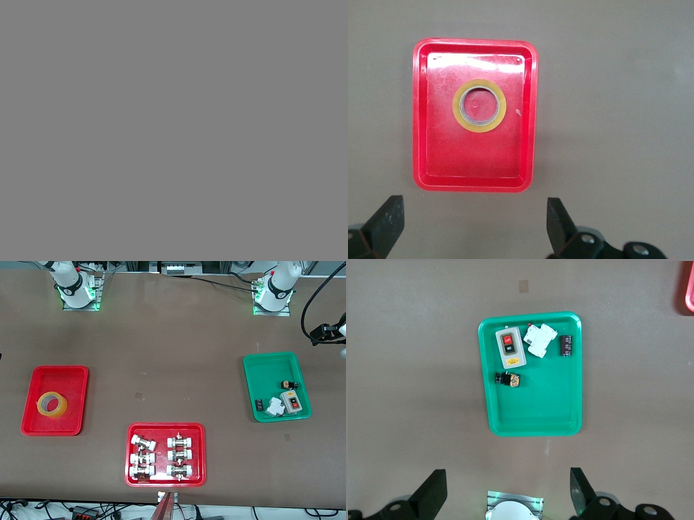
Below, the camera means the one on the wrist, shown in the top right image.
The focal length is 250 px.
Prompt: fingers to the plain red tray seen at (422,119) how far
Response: Around 15.9 in, I'd say.

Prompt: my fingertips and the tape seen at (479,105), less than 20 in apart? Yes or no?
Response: Yes.

